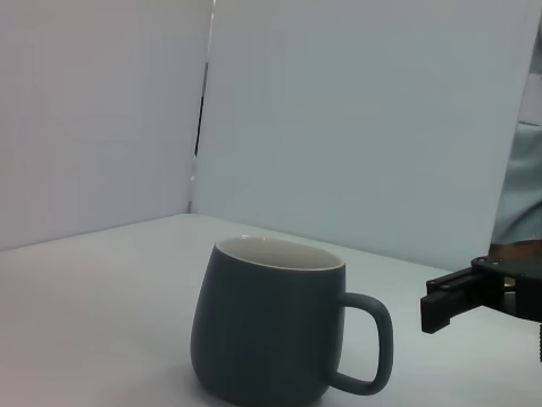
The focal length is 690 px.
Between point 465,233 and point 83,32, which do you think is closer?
point 83,32

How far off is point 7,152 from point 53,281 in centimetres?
12.1

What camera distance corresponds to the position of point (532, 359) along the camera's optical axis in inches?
21.61

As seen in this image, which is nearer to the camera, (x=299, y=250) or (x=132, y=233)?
(x=299, y=250)

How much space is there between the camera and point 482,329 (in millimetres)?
613

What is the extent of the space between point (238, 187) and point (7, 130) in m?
0.372

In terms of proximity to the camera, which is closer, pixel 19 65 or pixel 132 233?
pixel 19 65

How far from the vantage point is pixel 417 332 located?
0.580m

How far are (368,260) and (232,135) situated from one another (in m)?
0.253

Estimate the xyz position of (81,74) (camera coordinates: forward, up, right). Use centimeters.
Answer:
(68.7, 12.4, -18.3)

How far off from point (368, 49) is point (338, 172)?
0.506 feet

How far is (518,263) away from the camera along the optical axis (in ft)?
1.196

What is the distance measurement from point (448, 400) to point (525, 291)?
0.134 meters

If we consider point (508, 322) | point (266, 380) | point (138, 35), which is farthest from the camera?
point (138, 35)

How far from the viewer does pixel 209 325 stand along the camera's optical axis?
0.405 m

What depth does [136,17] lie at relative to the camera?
754 mm

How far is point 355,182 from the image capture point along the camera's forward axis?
2.865ft

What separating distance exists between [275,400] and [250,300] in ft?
0.202

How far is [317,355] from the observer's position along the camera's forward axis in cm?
40.2

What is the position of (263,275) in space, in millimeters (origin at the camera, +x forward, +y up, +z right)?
(388, -41, -5)

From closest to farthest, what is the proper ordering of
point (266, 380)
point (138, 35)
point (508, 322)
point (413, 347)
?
point (266, 380), point (413, 347), point (508, 322), point (138, 35)

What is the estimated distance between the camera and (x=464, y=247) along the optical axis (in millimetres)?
831

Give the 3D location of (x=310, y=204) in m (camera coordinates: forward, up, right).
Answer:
(0.899, -0.001, 0.052)
